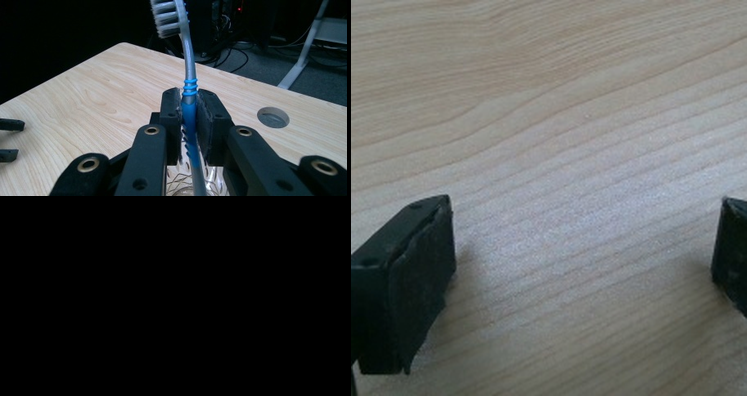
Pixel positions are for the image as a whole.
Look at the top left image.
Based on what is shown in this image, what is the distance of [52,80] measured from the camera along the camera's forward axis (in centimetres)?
51.6

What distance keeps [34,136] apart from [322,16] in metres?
1.663

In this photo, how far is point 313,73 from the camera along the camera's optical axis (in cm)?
139.9

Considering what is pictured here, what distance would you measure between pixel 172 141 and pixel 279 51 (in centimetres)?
197.0

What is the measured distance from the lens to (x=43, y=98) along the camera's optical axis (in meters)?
0.452

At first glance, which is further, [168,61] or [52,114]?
[168,61]

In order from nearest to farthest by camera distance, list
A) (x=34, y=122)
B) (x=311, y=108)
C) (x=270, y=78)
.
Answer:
(x=311, y=108), (x=34, y=122), (x=270, y=78)

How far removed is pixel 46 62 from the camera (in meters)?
0.834

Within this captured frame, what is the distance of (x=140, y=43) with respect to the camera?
1388 millimetres

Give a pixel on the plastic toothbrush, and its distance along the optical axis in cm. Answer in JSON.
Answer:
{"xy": [188, 110], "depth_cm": 9.9}

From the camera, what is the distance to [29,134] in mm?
358

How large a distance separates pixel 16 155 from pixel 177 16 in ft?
1.245

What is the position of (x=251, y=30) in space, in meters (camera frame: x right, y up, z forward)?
(0.761, 0.656, 1.703)

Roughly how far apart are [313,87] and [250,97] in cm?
127.7

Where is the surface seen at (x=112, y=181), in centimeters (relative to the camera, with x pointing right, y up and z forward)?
(-2.1, -2.9, 6.2)

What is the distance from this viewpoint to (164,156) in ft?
0.200

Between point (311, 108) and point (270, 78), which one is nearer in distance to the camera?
point (311, 108)

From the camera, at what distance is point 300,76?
4.525ft
